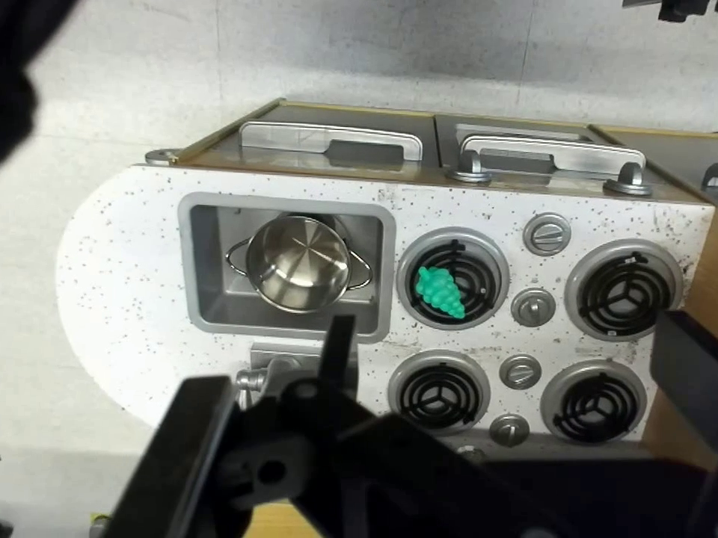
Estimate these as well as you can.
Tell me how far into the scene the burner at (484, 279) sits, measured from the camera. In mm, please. about 632mm
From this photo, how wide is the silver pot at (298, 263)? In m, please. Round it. about 0.13m
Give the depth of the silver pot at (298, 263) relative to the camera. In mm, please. about 699mm
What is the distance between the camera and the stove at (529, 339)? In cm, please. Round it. about 67cm
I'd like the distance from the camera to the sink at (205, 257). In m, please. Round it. about 0.68m
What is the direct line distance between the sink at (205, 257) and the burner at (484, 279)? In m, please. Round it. about 0.34m
